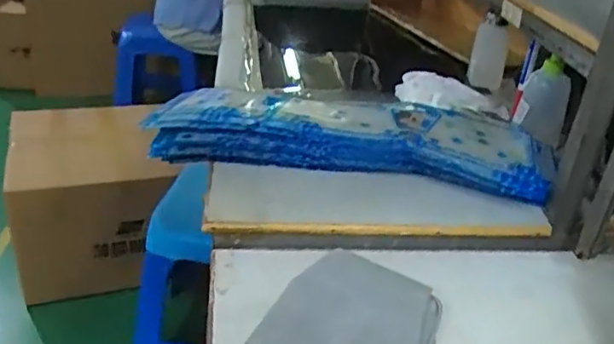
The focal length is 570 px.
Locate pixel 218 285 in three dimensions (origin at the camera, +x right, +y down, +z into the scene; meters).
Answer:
(-0.078, 0.101, 0.505)

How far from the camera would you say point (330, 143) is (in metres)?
0.682

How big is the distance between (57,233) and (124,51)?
0.863 m

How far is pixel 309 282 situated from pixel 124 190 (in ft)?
3.344

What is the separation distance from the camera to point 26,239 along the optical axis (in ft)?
4.957

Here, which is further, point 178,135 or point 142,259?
point 142,259

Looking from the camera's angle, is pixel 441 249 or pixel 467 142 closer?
pixel 441 249

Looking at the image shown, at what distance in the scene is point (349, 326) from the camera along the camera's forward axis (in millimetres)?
461

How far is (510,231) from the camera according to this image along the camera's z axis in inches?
25.12

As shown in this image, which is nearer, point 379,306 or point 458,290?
point 379,306

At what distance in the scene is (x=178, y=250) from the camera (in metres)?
1.205

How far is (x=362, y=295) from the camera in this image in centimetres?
49.5

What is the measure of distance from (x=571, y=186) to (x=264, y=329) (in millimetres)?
380

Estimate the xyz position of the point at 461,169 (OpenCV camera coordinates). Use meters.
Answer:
(0.181, -0.003, 0.669)

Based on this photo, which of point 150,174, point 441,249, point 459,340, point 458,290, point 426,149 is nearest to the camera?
point 459,340

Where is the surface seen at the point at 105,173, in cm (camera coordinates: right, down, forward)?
(-49.1, 0.3, 139.1)

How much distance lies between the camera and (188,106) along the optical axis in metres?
0.736

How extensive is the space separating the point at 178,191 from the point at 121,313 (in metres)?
0.656

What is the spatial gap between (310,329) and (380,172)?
0.913 ft

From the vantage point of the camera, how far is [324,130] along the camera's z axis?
680mm

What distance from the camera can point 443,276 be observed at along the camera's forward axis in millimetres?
557

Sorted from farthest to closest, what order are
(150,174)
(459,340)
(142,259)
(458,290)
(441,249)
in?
(142,259) > (150,174) > (441,249) > (458,290) > (459,340)

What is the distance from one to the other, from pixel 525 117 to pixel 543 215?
0.720 ft
